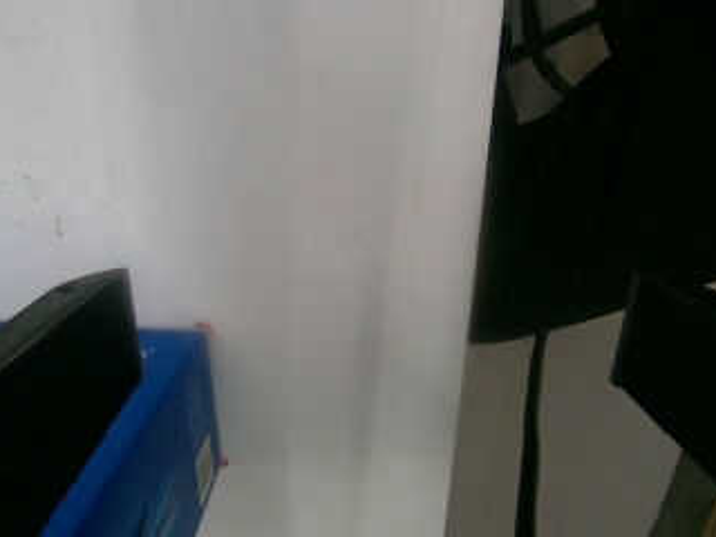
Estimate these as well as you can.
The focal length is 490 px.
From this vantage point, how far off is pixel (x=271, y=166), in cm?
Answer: 23.8
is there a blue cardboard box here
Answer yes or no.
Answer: yes
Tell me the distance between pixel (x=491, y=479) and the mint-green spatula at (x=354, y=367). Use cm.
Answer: not in the image
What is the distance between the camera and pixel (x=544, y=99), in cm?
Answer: 78.3
